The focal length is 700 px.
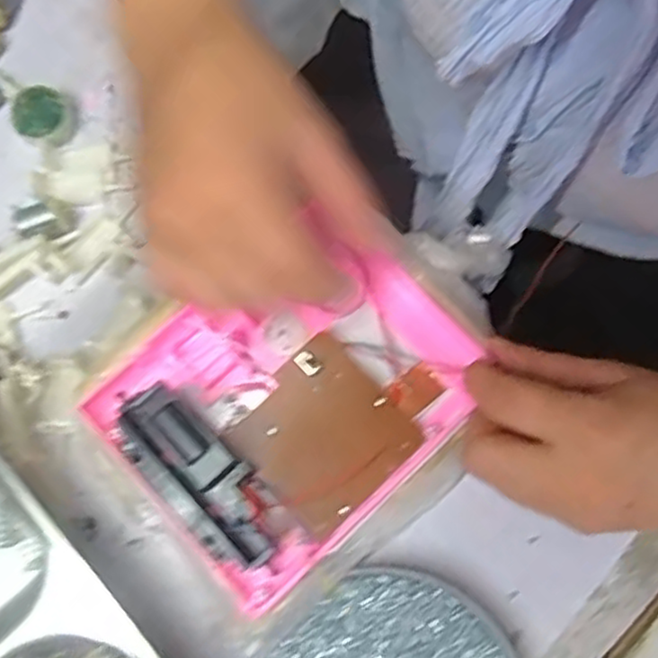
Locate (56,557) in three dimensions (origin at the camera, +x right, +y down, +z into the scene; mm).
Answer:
(-135, 113, 348)

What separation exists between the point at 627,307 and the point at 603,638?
0.352 metres

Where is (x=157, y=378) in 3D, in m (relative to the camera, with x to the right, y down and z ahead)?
(-0.084, 0.025, 0.346)

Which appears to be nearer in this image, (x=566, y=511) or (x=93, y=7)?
(x=566, y=511)

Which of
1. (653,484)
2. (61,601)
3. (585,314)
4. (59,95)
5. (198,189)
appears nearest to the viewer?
(198,189)

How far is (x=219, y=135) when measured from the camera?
24.9 centimetres

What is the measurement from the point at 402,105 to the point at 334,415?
0.208 m

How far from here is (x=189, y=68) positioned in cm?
25.8

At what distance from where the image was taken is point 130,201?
40.0 centimetres

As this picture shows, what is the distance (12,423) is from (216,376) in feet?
0.369

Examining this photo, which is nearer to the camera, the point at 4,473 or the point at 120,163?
the point at 4,473

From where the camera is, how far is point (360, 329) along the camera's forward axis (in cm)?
35.3

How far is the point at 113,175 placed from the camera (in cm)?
40.3

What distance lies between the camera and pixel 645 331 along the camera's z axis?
0.617 metres

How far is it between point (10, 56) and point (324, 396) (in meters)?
0.285

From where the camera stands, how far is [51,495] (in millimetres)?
363

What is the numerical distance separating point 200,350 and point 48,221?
0.398 feet

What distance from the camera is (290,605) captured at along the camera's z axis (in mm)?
322

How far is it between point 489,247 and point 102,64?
258 mm

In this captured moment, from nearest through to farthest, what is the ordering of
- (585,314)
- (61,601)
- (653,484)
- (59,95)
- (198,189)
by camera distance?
(198,189), (653,484), (61,601), (59,95), (585,314)

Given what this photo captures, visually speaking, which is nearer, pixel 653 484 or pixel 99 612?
pixel 653 484

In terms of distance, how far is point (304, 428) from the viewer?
34.0 centimetres

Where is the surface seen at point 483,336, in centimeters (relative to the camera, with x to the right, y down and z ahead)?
(7.7, 0.4, 35.0)
